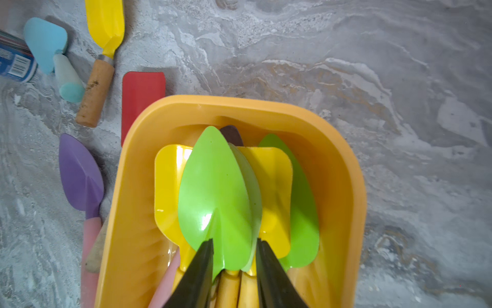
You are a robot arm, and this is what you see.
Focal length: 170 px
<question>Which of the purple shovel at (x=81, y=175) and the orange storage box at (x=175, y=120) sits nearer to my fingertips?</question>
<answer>That's the orange storage box.</answer>
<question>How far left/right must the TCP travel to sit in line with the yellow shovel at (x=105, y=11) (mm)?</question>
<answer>Approximately 173 mm to the left.</answer>
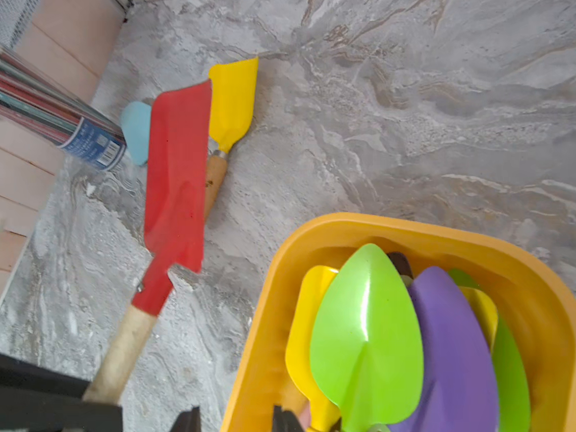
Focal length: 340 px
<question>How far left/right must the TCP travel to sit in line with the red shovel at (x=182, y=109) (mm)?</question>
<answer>Approximately 33 mm to the left.</answer>
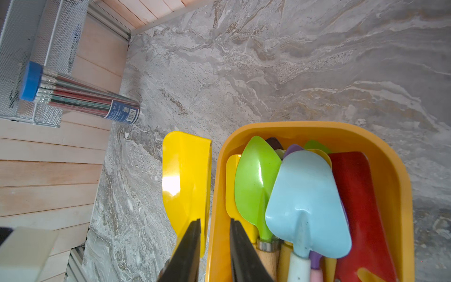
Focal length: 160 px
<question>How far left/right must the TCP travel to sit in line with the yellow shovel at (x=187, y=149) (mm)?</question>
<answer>Approximately 25 mm to the left.</answer>
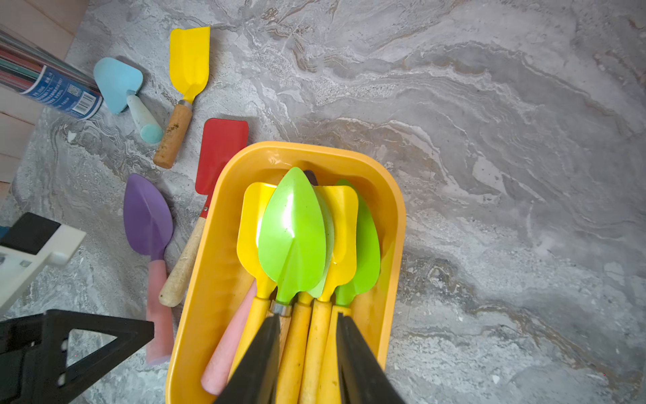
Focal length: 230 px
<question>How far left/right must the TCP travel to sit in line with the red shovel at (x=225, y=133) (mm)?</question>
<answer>Approximately 106 mm to the left.</answer>
